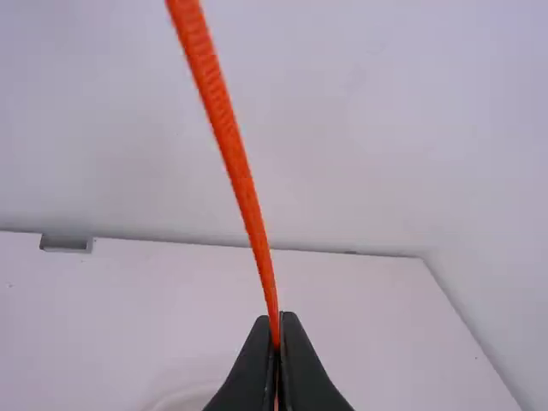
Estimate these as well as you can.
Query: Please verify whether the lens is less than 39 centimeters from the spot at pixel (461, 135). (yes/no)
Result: No.
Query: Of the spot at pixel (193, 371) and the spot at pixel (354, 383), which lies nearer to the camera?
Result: The spot at pixel (193, 371).
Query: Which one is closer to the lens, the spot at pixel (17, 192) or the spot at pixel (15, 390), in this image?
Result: The spot at pixel (15, 390).
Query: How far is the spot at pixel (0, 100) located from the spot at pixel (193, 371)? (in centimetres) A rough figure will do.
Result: About 39 centimeters.
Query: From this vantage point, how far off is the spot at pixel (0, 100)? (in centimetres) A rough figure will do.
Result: About 36 centimeters.
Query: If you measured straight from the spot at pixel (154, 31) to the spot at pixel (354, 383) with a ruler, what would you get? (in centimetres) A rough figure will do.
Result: About 56 centimeters.
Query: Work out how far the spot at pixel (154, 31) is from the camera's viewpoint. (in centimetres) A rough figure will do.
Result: About 36 centimeters.
